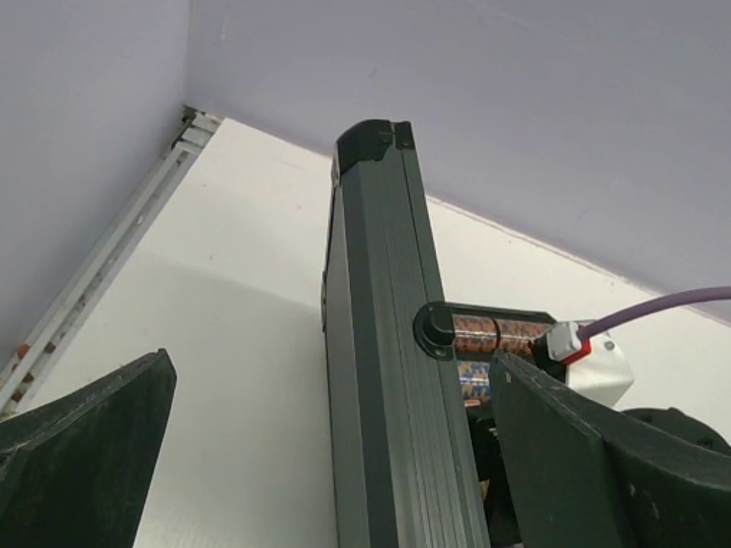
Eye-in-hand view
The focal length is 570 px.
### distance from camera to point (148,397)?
Roughly 132 millimetres.

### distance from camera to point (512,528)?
Roughly 355 millimetres.

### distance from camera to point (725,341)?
Roughly 742 millimetres.

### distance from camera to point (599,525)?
Roughly 84 millimetres.

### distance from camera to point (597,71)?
Roughly 580 millimetres.

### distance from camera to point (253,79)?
Roughly 674 millimetres.

